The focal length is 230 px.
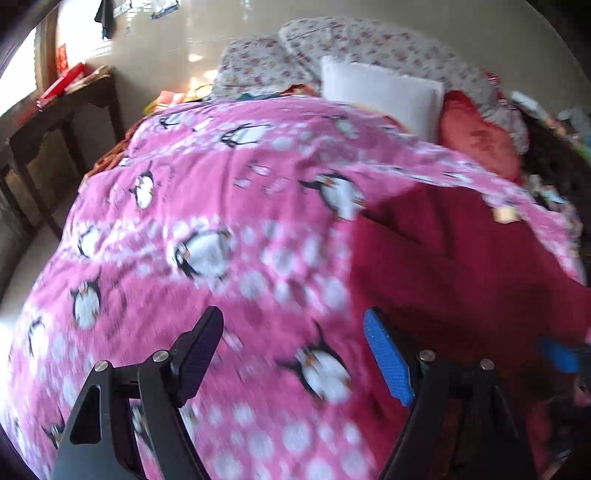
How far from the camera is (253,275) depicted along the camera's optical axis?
16.4cm

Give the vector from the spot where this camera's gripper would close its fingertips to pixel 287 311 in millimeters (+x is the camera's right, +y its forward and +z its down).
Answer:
(-4, 26, 10)

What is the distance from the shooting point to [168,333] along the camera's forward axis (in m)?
0.13

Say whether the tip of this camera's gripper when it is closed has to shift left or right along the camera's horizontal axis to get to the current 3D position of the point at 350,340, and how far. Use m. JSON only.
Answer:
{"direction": "right", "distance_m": 0.041}

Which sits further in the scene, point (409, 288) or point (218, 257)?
point (218, 257)

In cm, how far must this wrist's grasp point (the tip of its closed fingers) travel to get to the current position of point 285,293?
3.1

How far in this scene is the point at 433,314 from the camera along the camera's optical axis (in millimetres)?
129

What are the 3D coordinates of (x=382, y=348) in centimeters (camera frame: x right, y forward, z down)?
(4.0, 8.9, 4.5)

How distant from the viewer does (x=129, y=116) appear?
3.380ft

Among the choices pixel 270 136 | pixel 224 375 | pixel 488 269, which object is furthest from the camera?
pixel 270 136

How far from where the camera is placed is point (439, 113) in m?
0.54

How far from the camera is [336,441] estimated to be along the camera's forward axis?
0.356 feet

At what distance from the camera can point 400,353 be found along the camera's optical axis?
0.243 ft

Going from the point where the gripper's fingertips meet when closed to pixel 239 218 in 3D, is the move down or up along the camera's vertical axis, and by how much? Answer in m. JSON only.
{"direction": "up", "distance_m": 0.057}

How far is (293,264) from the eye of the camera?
0.17 m

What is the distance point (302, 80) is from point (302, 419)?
81.6 centimetres

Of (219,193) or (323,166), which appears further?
(323,166)

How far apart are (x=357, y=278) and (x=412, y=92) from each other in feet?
2.24

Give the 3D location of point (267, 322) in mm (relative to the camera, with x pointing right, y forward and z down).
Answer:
(-18, 152, 51)

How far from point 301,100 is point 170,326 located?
309mm

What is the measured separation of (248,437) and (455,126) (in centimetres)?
89.0

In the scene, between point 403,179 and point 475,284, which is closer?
point 475,284

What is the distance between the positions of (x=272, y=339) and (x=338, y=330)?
4.7 cm

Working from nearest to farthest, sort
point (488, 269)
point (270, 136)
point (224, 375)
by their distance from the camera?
point (224, 375), point (488, 269), point (270, 136)

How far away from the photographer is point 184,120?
0.991 feet

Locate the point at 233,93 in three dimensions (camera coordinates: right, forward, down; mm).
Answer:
(-215, 662, -556)

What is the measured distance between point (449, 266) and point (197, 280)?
194 mm
